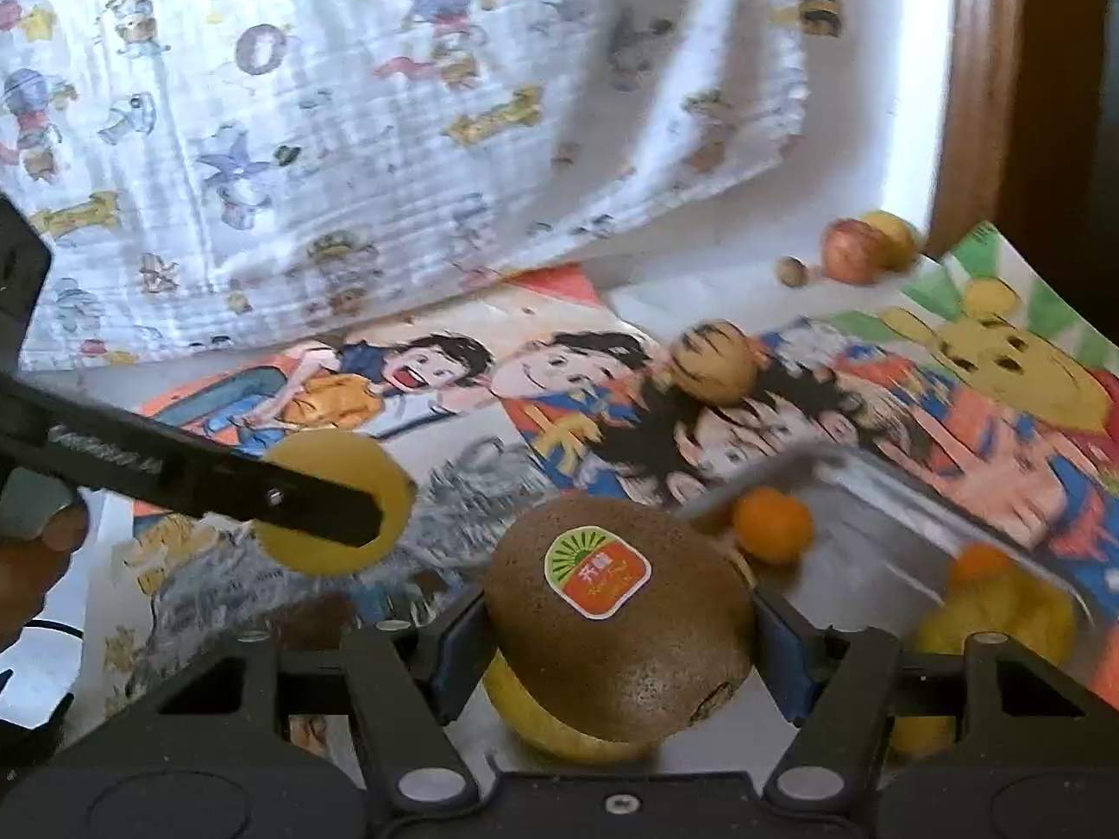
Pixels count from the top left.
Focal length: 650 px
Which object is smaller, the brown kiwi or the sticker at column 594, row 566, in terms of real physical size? The sticker
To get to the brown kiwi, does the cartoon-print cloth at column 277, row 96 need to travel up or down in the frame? Down
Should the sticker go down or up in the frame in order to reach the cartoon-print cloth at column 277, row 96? Up
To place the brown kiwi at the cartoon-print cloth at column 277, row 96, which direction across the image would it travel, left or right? Left
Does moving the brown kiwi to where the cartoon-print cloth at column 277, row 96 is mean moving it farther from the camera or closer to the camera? Farther
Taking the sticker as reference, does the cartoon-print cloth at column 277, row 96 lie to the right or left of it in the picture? Left
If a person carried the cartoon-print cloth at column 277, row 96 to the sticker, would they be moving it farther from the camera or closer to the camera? Closer
